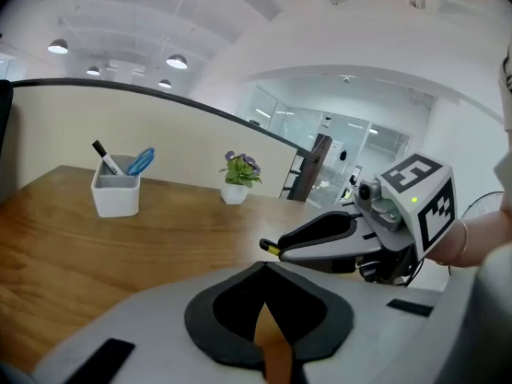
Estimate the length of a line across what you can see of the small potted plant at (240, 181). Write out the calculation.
Real size ≈ 13.9 cm
Edge pixels: (239, 154), (241, 202)
Size in the image = √((241 − 239)² + (202 − 154)²) = 48 px
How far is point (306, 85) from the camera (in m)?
3.103
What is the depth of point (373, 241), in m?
0.103
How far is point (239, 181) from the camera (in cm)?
36.1
